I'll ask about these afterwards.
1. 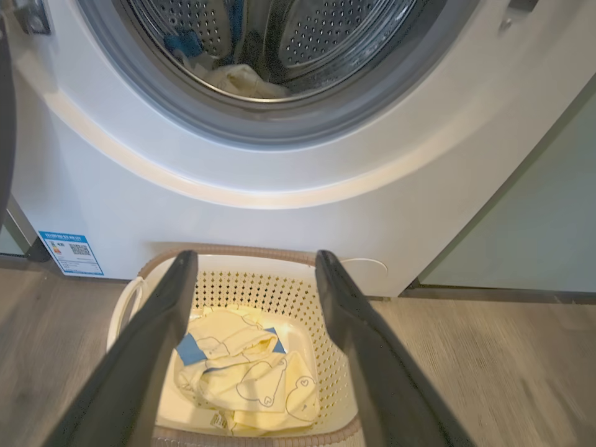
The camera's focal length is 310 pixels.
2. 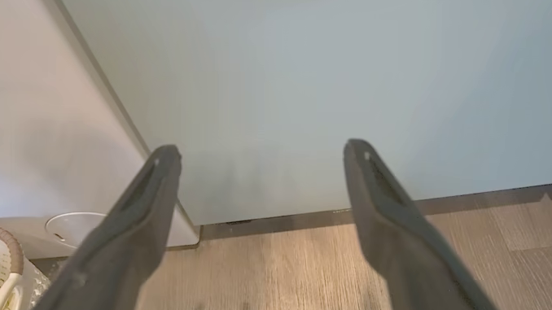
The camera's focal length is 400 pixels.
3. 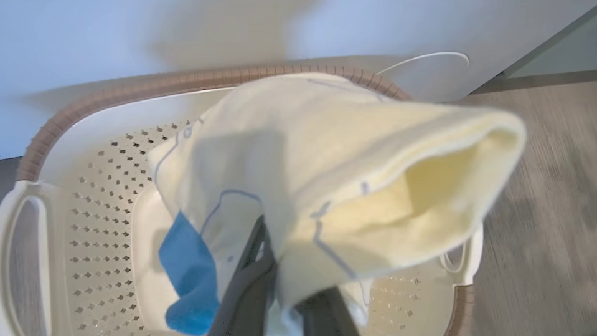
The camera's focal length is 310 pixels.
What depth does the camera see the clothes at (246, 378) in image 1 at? ~39.8 cm
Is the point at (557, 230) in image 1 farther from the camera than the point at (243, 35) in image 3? Yes
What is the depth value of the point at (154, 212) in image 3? ~34.7 cm
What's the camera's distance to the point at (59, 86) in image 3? ~20.5 cm
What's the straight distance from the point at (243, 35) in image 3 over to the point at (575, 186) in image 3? ~52.3 cm
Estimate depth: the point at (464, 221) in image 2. ~53.6 cm
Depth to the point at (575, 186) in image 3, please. ~44.9 cm
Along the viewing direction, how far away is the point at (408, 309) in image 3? ~23.7 cm
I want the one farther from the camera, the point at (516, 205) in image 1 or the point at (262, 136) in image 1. The point at (516, 205) in image 1
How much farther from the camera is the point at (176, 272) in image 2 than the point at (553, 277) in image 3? 13.6 cm
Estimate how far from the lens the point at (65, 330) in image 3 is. ~21.7 cm
